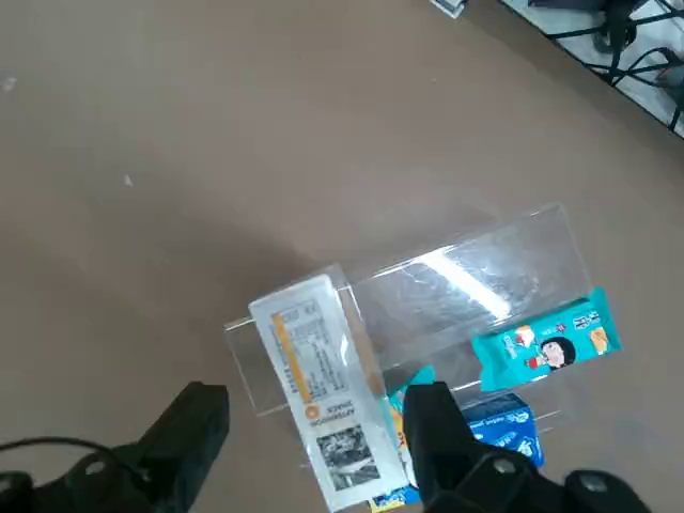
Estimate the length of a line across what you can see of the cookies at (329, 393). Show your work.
Real span ≈ 3.4 cm
Edges: (290, 409), (366, 379)
Span in the image = √((366 − 290)² + (409 − 379)²) = 82 px
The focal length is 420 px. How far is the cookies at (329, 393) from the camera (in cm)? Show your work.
Distance from the camera = focal length × real span ÷ span in the image = 420 × 3.4 ÷ 82 = 17.4 cm
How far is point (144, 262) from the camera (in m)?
0.479
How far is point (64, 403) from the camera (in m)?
0.486
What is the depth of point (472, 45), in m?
0.468
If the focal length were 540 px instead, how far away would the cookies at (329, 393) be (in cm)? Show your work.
Distance from the camera = focal length × real span ÷ span in the image = 540 × 3.4 ÷ 82 = 22.4 cm
